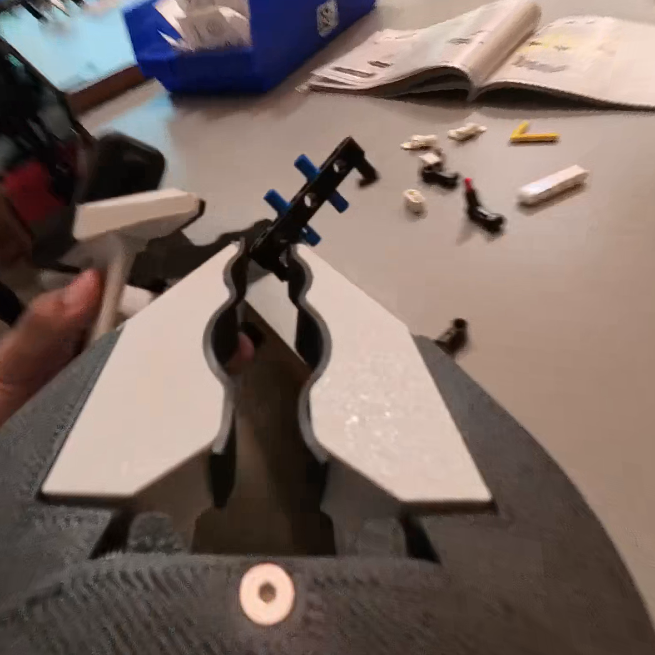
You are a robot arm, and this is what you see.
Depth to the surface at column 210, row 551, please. 18.0 cm.
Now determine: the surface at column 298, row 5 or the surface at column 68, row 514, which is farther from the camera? The surface at column 298, row 5.
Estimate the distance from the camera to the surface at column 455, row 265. 24.9 cm.
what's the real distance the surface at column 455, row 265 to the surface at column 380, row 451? 19.3 cm.
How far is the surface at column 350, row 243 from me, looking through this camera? 27.8 cm.
